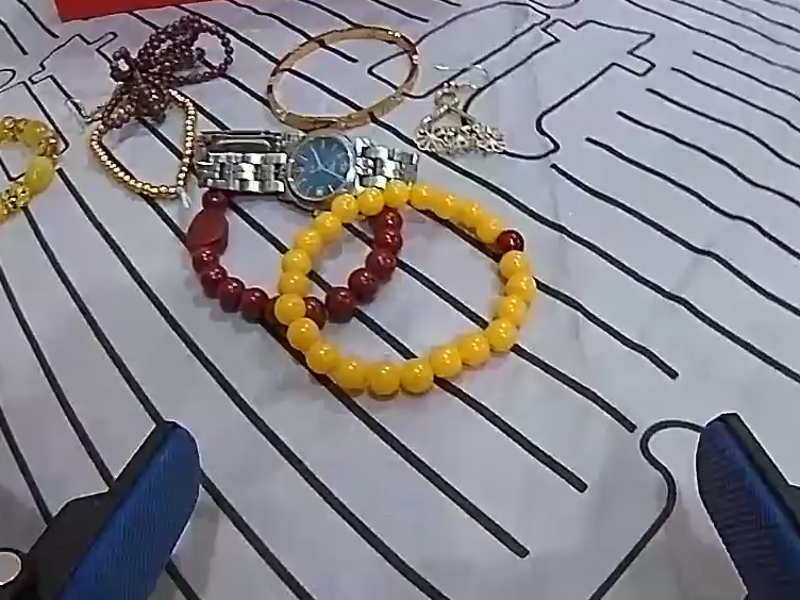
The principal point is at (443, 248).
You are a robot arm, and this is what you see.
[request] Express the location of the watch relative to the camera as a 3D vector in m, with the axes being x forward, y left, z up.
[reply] (0.189, 0.045, 0.025)
